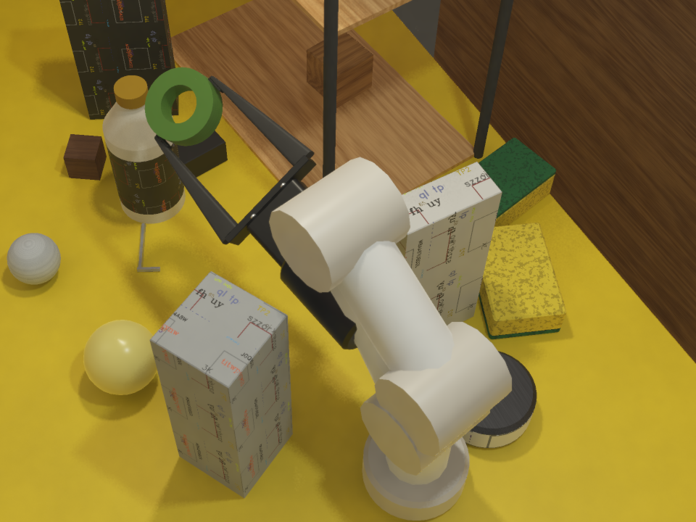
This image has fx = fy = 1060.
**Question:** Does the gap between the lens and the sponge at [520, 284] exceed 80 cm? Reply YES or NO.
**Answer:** YES.

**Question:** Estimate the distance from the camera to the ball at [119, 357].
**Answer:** 90.8 cm.

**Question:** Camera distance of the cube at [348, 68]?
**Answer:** 112.1 cm.

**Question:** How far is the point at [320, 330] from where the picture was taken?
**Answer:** 100.1 cm.

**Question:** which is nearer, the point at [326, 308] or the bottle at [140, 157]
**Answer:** The point at [326, 308].

